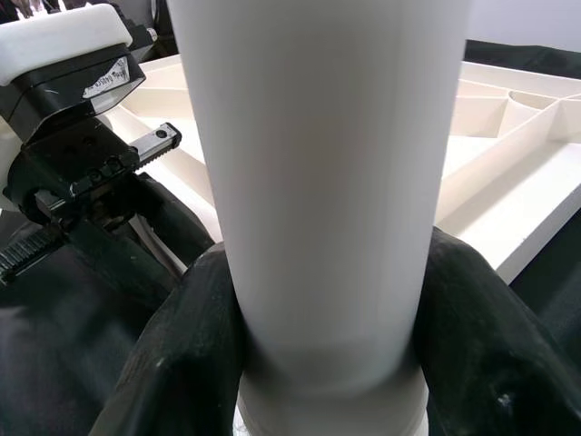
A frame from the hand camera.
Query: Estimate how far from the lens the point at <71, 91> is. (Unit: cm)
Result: 11.5 centimetres
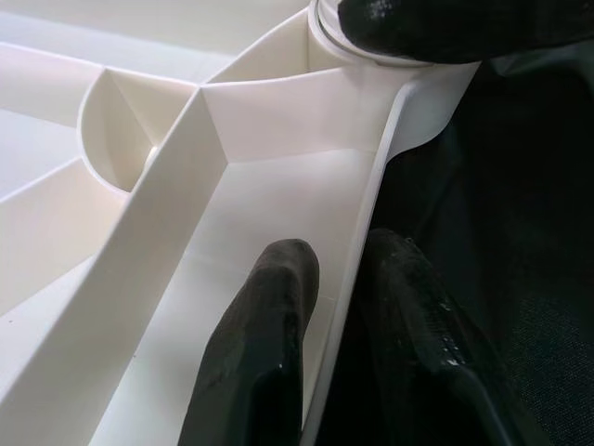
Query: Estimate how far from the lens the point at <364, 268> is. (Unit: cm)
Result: 8.3 centimetres
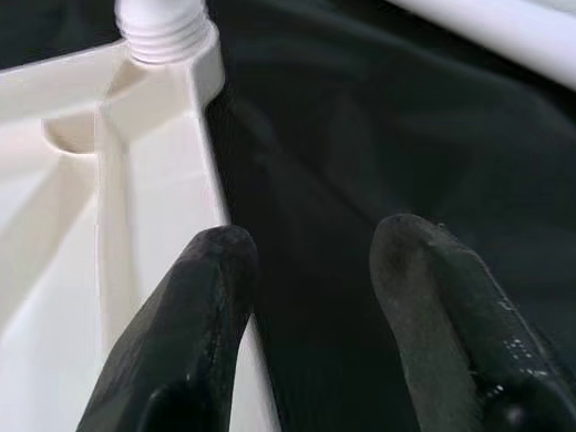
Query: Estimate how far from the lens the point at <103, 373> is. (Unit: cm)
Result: 6.3 centimetres
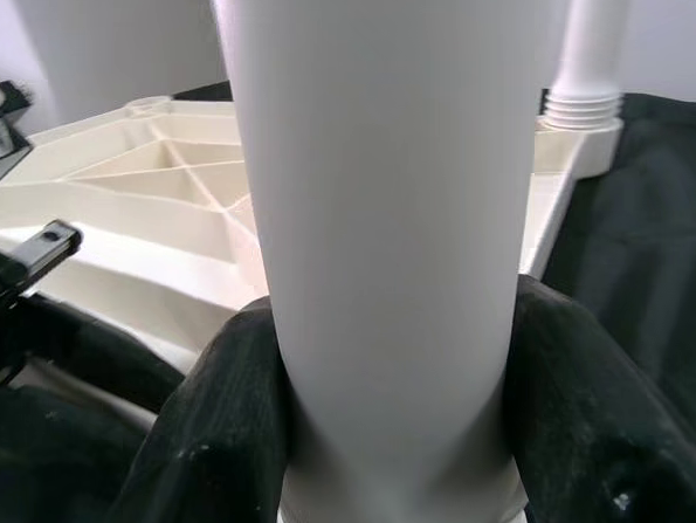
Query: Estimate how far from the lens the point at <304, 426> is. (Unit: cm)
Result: 6.9 centimetres
